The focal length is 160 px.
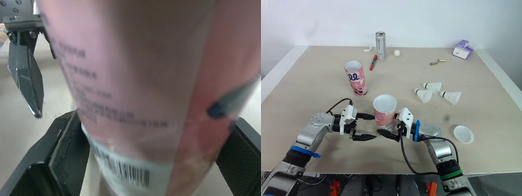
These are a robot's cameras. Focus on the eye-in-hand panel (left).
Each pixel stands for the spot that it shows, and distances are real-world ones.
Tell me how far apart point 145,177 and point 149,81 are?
0.035m

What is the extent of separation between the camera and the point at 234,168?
67 millimetres

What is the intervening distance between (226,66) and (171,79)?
0.019 m

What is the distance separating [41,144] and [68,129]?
0.011 m

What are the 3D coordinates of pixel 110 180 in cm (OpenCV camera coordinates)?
(-0.9, 3.5, 6.8)

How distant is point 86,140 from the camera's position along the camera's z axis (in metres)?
0.075

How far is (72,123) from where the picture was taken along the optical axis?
0.068 metres

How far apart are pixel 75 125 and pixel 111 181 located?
29mm

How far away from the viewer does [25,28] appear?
0.136 metres

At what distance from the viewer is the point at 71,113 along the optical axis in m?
0.075

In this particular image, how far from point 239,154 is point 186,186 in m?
0.025

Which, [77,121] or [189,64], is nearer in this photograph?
[189,64]

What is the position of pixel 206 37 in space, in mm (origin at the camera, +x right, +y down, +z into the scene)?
(19, -16, 40)

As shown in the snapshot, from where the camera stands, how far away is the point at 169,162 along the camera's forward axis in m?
0.054

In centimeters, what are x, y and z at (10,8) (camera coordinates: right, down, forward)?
(-10.7, -8.0, 14.1)

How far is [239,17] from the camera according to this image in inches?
1.78

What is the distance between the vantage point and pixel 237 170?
6.5cm

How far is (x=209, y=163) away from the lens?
0.067 metres

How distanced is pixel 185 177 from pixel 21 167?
0.191ft

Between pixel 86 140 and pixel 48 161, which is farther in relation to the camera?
pixel 86 140
